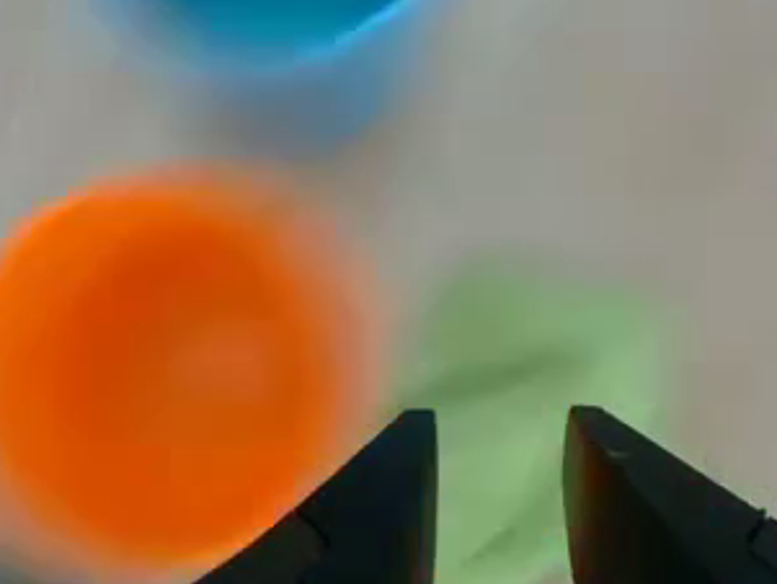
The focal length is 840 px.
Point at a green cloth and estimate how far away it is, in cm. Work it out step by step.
Position in the image: (535, 342)
Edges: (531, 267), (531, 582)
Apparent size = 582 - 267 = 315 px
Real size ≈ 15.3 cm
Distance from the camera = focal length · real size / apparent size = 840 · 15.3 / 315 = 40.8 cm
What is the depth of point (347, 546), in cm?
6.7
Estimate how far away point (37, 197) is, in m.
0.405
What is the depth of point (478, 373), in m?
0.400
